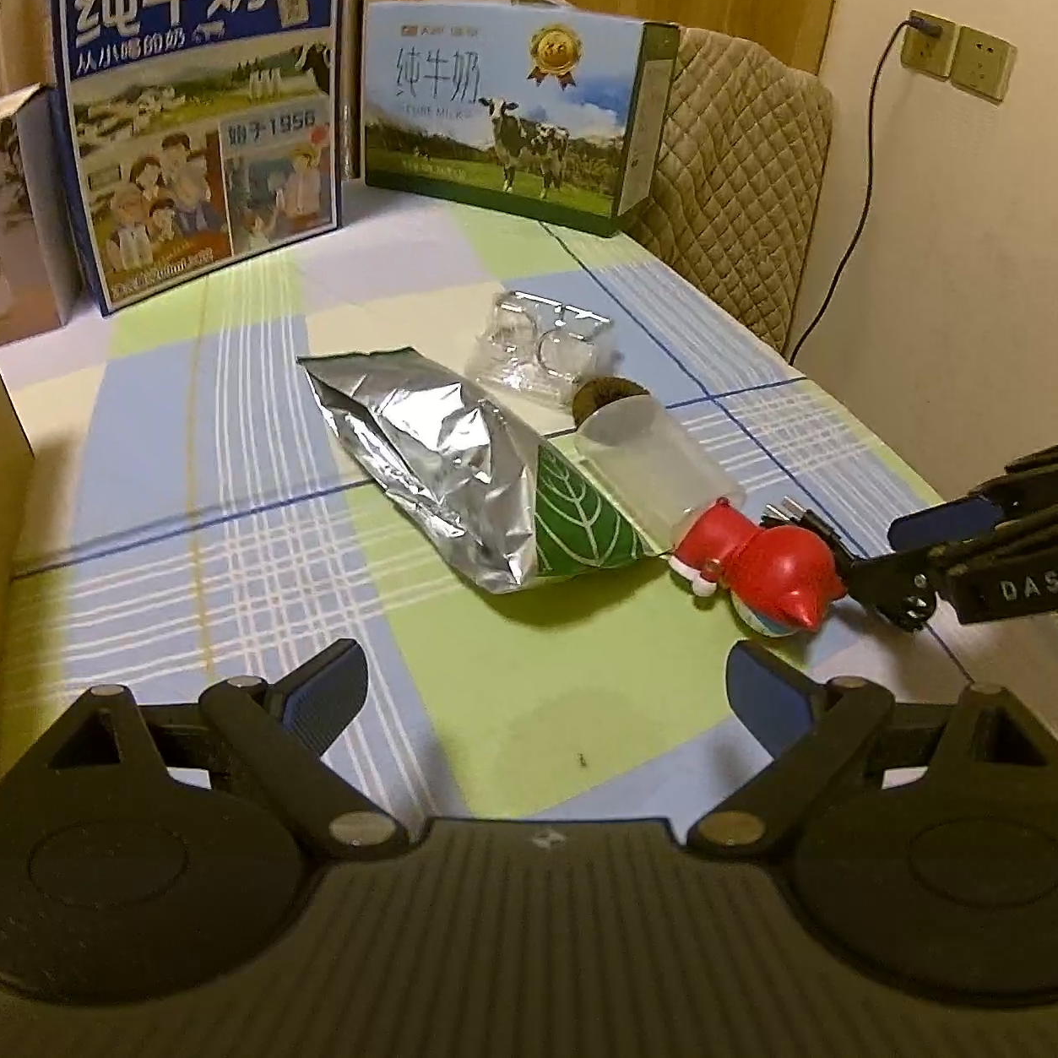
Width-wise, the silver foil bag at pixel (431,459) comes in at 0.06 m.
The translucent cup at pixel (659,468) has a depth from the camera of 0.32 m.
